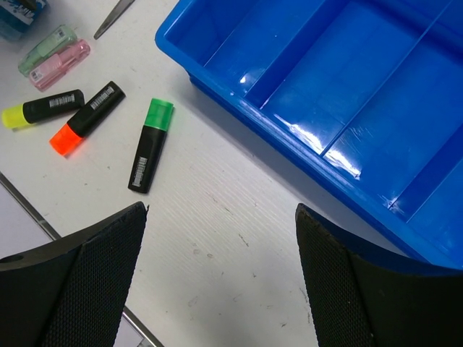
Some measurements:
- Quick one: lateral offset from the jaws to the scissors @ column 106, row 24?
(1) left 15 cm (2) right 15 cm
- (1)
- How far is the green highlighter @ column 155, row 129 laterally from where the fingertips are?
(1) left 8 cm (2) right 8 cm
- (1)
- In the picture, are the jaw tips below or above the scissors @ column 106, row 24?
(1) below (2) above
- (1)
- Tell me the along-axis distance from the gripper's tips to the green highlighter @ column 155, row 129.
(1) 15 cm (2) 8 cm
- (1)
